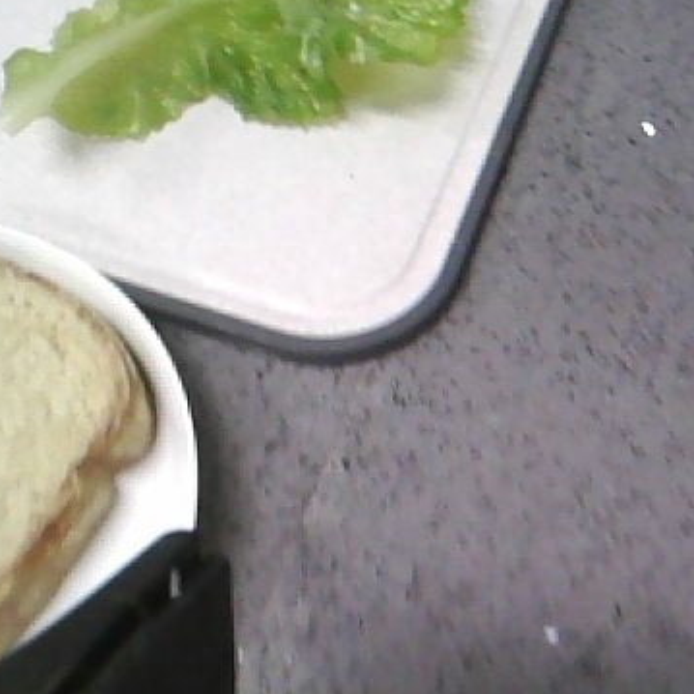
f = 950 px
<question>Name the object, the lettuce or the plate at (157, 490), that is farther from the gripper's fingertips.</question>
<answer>The lettuce.</answer>
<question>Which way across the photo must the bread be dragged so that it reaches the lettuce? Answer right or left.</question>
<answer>Right.</answer>
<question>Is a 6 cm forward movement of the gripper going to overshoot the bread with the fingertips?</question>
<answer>No.</answer>
